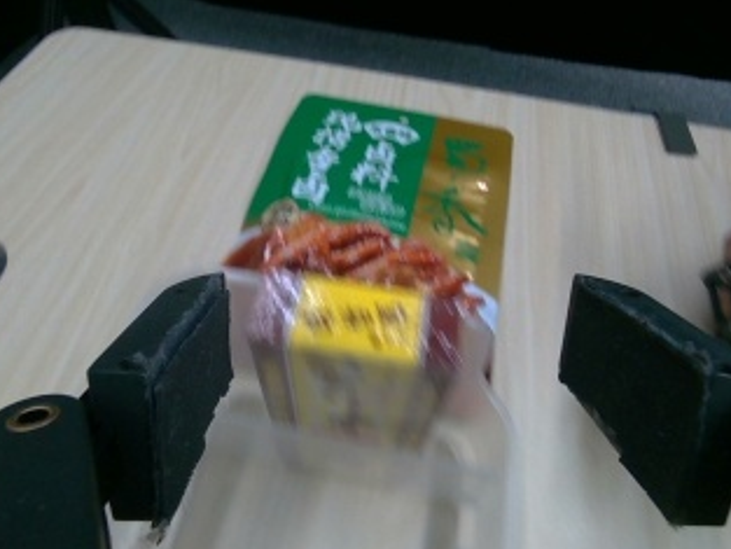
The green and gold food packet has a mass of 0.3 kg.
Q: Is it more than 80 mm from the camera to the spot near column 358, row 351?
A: Yes
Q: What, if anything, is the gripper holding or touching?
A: The gripper does not appear to be holding or touching anything.
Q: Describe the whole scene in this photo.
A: A green and gold food packet with a picture of reddish-brown food lies on a light wood-grain table. In front of it are a small box with a yellow front and dark red sides and a clear plastic container. Dark gripper jaws are visible at the left and right, and the image is somewhat blurry.
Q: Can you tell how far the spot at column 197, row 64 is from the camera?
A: 408 mm
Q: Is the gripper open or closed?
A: Open
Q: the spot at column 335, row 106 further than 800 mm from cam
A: No
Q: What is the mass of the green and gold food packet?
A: 0.3 kg
